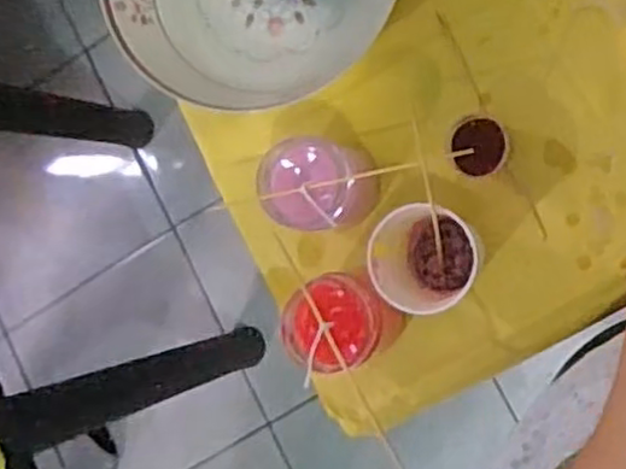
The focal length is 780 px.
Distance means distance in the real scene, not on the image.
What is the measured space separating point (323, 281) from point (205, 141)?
0.194 m

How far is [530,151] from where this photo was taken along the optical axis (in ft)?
1.925

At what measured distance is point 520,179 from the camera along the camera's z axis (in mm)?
588

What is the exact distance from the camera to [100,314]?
1.752 meters

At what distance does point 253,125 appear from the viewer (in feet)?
2.352

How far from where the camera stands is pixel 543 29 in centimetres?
58.0

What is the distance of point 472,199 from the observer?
0.599 m

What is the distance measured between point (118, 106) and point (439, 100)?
1.231m

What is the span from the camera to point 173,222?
5.611ft

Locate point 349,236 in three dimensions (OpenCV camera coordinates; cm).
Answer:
(3.2, 0.1, 63.6)

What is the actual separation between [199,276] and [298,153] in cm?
114.1

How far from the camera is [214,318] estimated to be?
1.703 m

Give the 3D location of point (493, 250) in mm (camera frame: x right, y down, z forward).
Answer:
(141, 12, 596)

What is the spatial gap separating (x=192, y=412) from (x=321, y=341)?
111.2cm

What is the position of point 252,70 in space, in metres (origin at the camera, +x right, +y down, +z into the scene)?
(-0.046, -0.137, 0.662)

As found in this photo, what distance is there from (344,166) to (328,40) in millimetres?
136

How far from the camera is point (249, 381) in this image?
5.237ft
